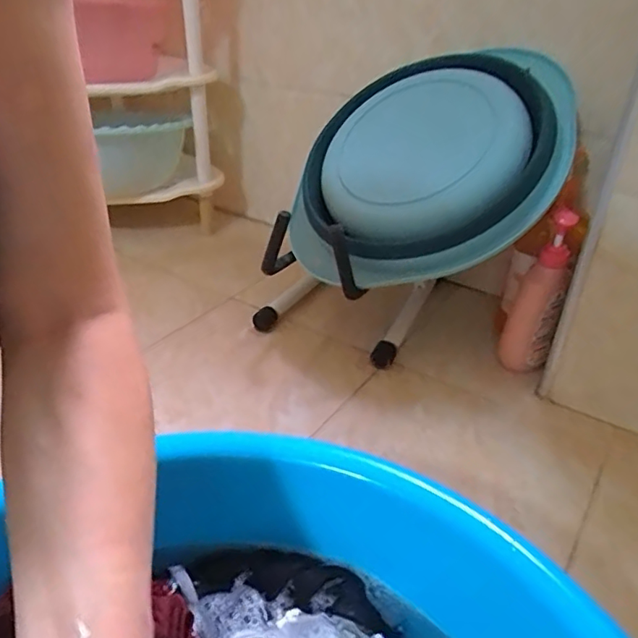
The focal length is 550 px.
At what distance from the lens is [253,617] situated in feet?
1.258

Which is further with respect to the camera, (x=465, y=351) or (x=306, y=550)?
(x=465, y=351)

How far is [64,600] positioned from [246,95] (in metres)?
1.034

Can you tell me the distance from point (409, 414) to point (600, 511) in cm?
23.5

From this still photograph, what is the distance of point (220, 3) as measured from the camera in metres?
1.040

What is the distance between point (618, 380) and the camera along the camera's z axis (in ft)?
2.243

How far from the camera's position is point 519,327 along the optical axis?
0.778 meters

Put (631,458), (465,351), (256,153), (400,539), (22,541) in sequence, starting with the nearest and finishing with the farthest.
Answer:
(22,541) → (400,539) → (631,458) → (465,351) → (256,153)

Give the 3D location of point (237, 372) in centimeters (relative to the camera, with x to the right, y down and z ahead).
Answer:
(-11.2, 7.3, 76.3)

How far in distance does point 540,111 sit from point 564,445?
399 millimetres

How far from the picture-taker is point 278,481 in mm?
417

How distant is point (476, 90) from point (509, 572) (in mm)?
626

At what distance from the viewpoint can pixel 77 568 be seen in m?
0.247

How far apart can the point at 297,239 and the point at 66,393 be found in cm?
53.3

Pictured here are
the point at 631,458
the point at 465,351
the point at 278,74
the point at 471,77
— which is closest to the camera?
the point at 631,458

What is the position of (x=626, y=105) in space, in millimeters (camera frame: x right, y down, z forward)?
(320, -222, 576)

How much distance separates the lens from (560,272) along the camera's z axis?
2.333 ft

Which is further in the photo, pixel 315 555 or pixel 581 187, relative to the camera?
pixel 581 187

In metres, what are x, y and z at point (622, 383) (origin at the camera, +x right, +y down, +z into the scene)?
(0.373, 0.079, 0.681)

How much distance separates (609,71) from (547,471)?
0.447 metres

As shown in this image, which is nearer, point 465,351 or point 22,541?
point 22,541

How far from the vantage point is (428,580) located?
37.5cm

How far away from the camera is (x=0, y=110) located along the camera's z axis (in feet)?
0.723
